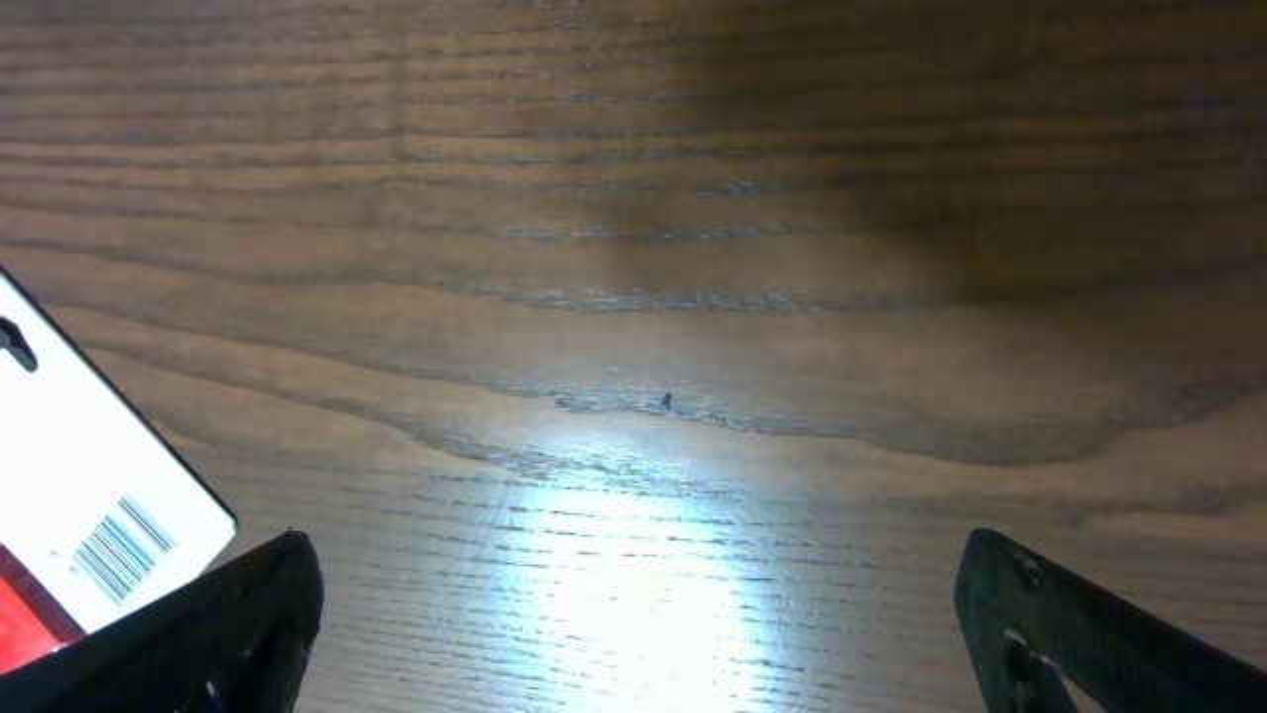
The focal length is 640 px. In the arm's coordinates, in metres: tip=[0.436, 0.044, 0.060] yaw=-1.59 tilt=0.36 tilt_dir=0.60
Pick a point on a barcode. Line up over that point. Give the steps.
Barcode: pixel (125, 545)
Spot straight below the gripper: (687, 454)
Offset right in the picture: about -0.178 m
Offset up in the picture: about -0.041 m
Picture right, in the arm's axes = (cos(yaw), sin(yaw)) = (cos(-1.59), sin(-1.59)) = (-0.019, -1.000)
Picture up, in the arm's axes = (-sin(yaw), cos(yaw)) = (1.000, -0.019)
Move = offset right * picture right + offset up * picture up = -0.178 * (-0.019, -1.000) + (-0.041) * (1.000, -0.019) = (-0.038, 0.179) m
Goal = tip + move = (0.436, 0.044) + (-0.038, 0.179) = (0.398, 0.223) m
Length of the move = sqrt((-0.038)^2 + 0.179^2) = 0.183 m
Lined up before moving (within 0.02 m)? 0.183 >= 0.02, so no
